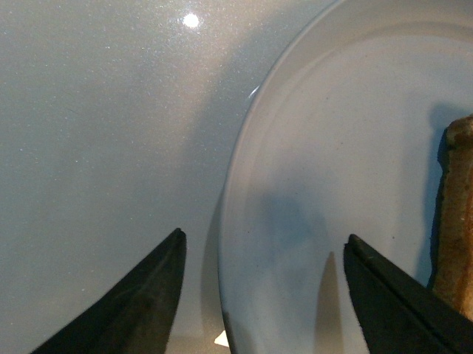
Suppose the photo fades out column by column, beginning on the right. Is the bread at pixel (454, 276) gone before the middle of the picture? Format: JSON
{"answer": "yes"}

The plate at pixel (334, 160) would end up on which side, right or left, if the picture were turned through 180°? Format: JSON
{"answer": "left"}

